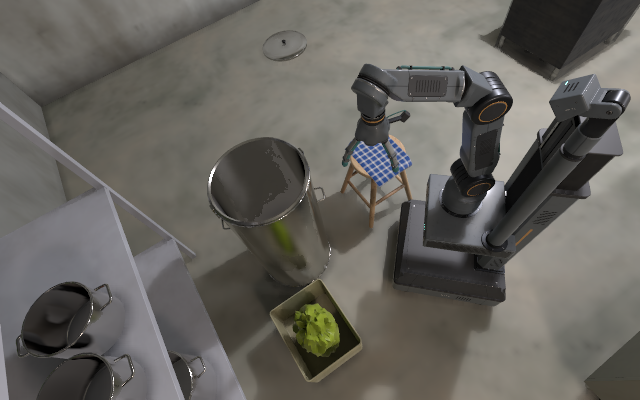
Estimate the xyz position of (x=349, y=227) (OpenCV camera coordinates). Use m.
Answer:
(0.182, 0.170, 2.070)

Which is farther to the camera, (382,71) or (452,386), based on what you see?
(452,386)

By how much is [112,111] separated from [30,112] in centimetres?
61.1

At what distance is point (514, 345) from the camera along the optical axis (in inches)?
65.18

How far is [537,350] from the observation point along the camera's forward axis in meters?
1.633

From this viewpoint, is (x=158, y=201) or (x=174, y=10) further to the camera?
(x=174, y=10)

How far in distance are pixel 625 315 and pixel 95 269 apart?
2.376m

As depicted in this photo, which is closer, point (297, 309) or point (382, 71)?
point (382, 71)

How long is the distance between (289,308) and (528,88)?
7.427ft

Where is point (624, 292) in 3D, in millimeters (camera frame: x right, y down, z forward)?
(1552, 472, 1710)

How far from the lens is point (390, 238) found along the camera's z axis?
6.571 ft

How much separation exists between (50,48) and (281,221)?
286.8 centimetres

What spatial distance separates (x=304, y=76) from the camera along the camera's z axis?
2.776m

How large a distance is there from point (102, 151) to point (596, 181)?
344.6cm

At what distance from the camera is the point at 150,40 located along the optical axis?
3.104m

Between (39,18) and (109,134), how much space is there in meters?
0.973

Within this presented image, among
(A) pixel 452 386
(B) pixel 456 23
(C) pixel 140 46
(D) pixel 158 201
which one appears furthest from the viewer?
(C) pixel 140 46

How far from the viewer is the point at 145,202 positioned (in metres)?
2.352

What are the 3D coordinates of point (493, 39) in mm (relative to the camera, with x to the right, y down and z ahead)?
(1404, -1299, 2714)

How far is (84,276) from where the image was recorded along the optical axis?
3.862 feet

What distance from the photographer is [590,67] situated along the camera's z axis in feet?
8.038

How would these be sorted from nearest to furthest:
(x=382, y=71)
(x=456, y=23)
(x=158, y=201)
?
(x=382, y=71), (x=158, y=201), (x=456, y=23)

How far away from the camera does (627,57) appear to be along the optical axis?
2.453 metres
